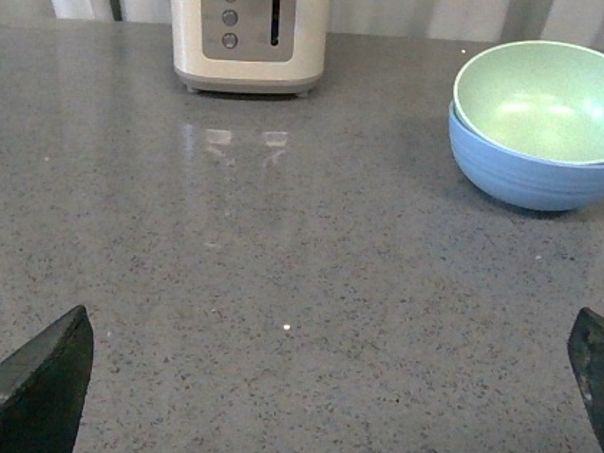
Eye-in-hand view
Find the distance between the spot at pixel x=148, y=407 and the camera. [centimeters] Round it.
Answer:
Roughly 26 cm.
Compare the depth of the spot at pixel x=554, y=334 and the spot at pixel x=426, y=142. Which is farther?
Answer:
It would be the spot at pixel x=426, y=142.
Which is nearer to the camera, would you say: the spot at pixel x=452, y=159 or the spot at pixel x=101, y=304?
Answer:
It's the spot at pixel x=101, y=304.
